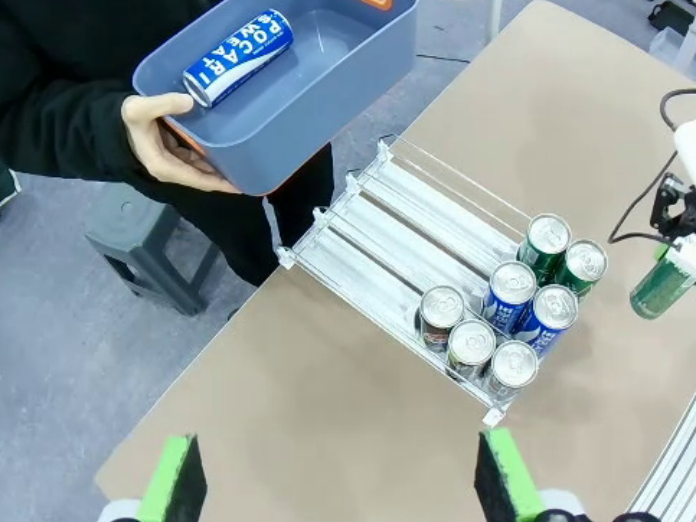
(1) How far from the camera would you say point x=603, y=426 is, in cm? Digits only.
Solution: 60.2
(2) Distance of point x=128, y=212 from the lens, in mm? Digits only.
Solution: 1416
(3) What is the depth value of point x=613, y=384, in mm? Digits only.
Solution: 622
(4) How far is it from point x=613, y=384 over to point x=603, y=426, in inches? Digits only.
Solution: 2.3
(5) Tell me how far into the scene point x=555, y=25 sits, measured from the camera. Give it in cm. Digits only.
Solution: 89.1
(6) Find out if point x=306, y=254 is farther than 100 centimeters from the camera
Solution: nope
